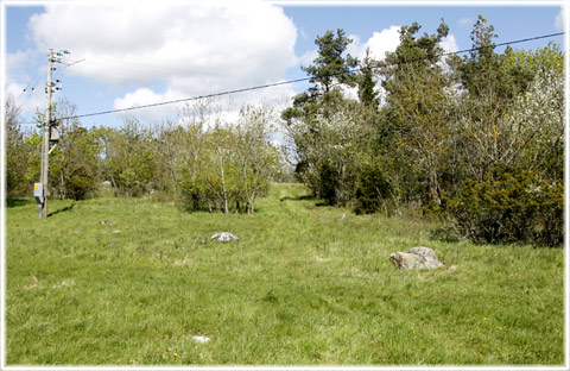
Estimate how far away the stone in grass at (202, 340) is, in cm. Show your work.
Endpoints: (192, 338), (209, 340)
True size ≈ 21.1 cm
Size in pixels = √((209 - 192)² + (340 - 338)²) = 17 px
Focal length ≈ 390 px
Depth = focal length · true size / size in pixels = 390 · 21.1 / 17 = 484.1 cm
